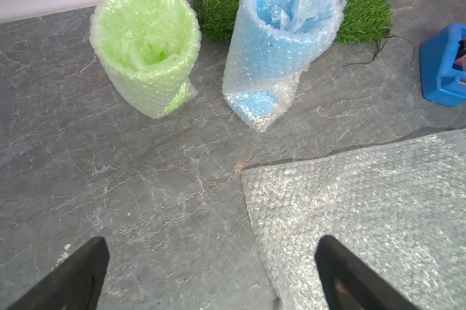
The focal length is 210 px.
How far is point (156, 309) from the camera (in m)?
0.261
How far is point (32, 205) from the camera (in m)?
0.303
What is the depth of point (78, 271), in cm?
7.6
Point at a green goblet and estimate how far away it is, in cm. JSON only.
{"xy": [145, 49], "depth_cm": 21.8}
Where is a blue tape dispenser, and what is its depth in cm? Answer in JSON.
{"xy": [441, 72], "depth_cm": 33.3}
